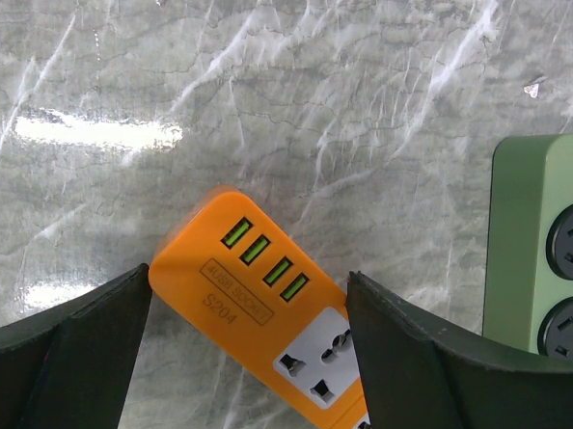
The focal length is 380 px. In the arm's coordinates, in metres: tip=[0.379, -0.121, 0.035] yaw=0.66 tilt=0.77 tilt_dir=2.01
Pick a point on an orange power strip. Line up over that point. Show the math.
Orange power strip: at (245, 280)
Spot straight below the gripper: (248, 278)
Error right in the picture ≈ -0.003 m
Error up in the picture ≈ 0.002 m
Picture right, in the arm's axes = (cos(yaw), sin(yaw)) = (cos(0.66), sin(0.66)) = (0.790, 0.613)
Picture up, in the arm's axes = (-sin(yaw), cos(yaw)) = (-0.613, 0.790)
Move = error right · picture right + error up · picture up = -0.003 · (0.790, 0.613) + 0.002 · (-0.613, 0.790) = (-0.004, 0.000) m
Target = tip + move = (0.379, -0.121) + (-0.004, 0.000) = (0.375, -0.121) m
Distance to move = √((-0.004)² + 0.000²) = 0.004 m
Lined up to begin with (within 0.02 m)? 0.004 < 0.02, so yes
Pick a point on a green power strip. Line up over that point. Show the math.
Green power strip: at (534, 251)
Spot straight below the gripper: (248, 278)
Error right in the picture ≈ 0.130 m
Error up in the picture ≈ 0.009 m
Picture right, in the arm's axes = (cos(yaw), sin(yaw)) = (cos(0.66), sin(0.66)) = (0.790, 0.613)
Picture up, in the arm's axes = (-sin(yaw), cos(yaw)) = (-0.613, 0.790)
Move = error right · picture right + error up · picture up = 0.130 · (0.790, 0.613) + 0.009 · (-0.613, 0.790) = (0.097, 0.087) m
Target = tip + move = (0.379, -0.121) + (0.097, 0.087) = (0.476, -0.034) m
Distance to move = √(0.097² + 0.087²) = 0.130 m
Lined up to begin with (within 0.02 m)? 0.130 ≥ 0.02, so no
